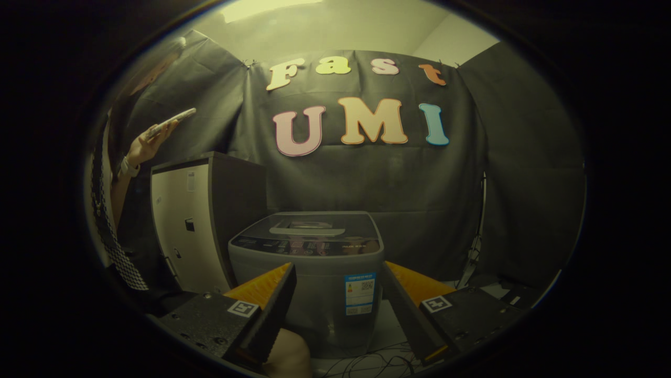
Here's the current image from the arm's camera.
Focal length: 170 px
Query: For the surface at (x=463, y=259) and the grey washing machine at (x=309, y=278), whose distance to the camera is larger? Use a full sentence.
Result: Between the surface at (x=463, y=259) and the grey washing machine at (x=309, y=278), the one lying at greater depth is the surface at (x=463, y=259).
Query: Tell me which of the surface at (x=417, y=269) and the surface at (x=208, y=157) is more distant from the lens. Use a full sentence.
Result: Given the surface at (x=417, y=269) and the surface at (x=208, y=157), the farther one from the lens is the surface at (x=417, y=269).
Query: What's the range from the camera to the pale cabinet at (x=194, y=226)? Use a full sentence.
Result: The pale cabinet at (x=194, y=226) has a depth from the camera of 12.7 inches.
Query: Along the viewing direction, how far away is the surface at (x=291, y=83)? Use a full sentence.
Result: The surface at (x=291, y=83) lies at roughly 30.6 inches from the camera.
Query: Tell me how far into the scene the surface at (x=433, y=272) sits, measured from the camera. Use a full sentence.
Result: The surface at (x=433, y=272) is at a depth of 32.1 inches.
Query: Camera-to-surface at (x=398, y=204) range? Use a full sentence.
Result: Measured from the camera, the surface at (x=398, y=204) is 31.3 inches away.
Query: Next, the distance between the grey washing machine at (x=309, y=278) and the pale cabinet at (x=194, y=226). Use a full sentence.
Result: The segment joining the grey washing machine at (x=309, y=278) and the pale cabinet at (x=194, y=226) has a length of 13.4 inches.
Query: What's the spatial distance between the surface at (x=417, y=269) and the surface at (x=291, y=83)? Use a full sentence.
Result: A straight line from the surface at (x=417, y=269) to the surface at (x=291, y=83) would be 56.2 inches long.
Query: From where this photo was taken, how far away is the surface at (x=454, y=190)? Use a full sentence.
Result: In camera coordinates, the surface at (x=454, y=190) has a depth of 30.3 inches.
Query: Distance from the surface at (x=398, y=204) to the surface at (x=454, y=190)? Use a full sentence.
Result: The vector from the surface at (x=454, y=190) to the surface at (x=398, y=204) has a length of 13.1 inches.
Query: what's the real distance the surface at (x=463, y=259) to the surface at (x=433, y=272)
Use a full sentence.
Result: The surface at (x=433, y=272) lies at a distance from the surface at (x=463, y=259) of about 8.9 inches.
